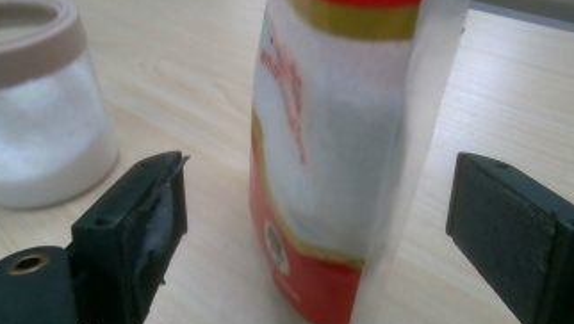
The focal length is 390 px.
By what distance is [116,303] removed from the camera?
0.218 feet

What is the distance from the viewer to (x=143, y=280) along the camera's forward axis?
0.07 meters

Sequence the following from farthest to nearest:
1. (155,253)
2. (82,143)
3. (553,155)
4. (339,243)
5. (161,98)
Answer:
(161,98) > (553,155) > (82,143) > (339,243) > (155,253)

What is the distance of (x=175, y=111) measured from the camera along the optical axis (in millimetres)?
288

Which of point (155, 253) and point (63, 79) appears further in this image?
point (63, 79)

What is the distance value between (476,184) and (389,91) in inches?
1.22

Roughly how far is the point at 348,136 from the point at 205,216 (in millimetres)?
138

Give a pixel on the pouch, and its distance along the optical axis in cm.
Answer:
[339,113], 9.0 cm

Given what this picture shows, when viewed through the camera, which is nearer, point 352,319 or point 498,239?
point 498,239

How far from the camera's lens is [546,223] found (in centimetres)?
7.0

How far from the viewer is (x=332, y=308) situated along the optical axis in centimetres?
13.9

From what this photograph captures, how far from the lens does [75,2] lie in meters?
0.46

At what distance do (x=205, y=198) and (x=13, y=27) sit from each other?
0.459 ft

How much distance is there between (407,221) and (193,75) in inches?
8.50

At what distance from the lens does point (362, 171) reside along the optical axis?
96 millimetres

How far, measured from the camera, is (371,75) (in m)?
0.08

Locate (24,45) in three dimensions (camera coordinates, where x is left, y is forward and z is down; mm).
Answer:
(112, 160, -50)

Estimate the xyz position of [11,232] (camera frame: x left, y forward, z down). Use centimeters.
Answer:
(14.5, 20.2, 3.7)
